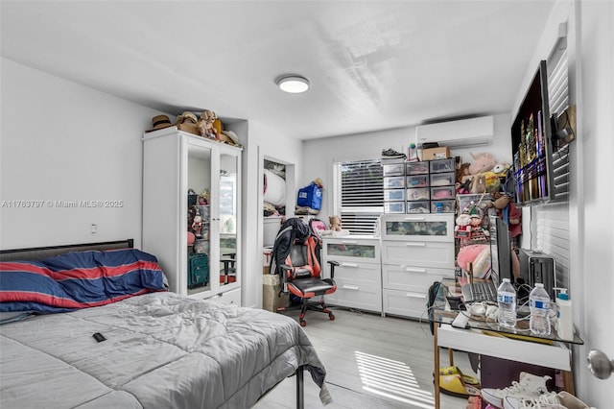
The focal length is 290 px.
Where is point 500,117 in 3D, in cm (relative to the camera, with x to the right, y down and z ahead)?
(235, -106, 356)

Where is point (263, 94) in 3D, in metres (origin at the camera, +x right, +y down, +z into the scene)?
(-0.44, -1.11, 2.95)

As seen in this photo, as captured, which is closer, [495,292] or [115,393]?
[115,393]

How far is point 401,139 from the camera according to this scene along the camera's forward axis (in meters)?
4.15

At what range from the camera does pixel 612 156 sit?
1.06 meters

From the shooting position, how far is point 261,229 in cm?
397

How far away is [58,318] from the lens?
1983mm

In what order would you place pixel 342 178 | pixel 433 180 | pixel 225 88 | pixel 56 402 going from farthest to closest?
1. pixel 342 178
2. pixel 433 180
3. pixel 225 88
4. pixel 56 402

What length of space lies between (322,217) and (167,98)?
9.10 ft

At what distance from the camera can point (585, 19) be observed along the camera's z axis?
4.31ft

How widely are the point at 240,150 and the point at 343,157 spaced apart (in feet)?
5.59

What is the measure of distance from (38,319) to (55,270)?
0.44 m

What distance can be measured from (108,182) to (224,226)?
123 centimetres

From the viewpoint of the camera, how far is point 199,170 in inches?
125

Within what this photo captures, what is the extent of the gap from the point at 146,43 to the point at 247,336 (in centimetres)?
206

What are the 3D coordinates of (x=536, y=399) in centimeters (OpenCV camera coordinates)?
(97, 83, 124)

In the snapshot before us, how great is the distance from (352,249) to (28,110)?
3.61 metres

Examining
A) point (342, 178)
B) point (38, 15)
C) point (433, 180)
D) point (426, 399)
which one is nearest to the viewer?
point (38, 15)

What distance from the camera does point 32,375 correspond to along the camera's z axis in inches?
48.9

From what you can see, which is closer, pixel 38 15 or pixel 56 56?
pixel 38 15

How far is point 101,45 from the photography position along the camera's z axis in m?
2.05

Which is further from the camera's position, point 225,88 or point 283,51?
point 225,88

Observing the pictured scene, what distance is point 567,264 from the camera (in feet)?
5.33
